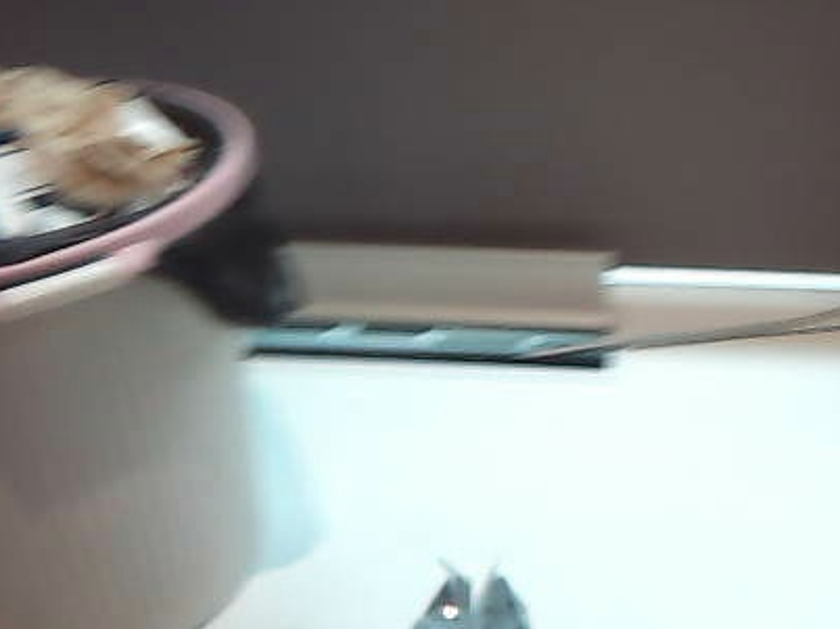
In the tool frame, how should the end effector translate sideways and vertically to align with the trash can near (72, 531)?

It's 22.4 cm left and 27.4 cm down.

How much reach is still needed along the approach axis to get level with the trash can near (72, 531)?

Roughly 24.0 cm ahead of the tips.

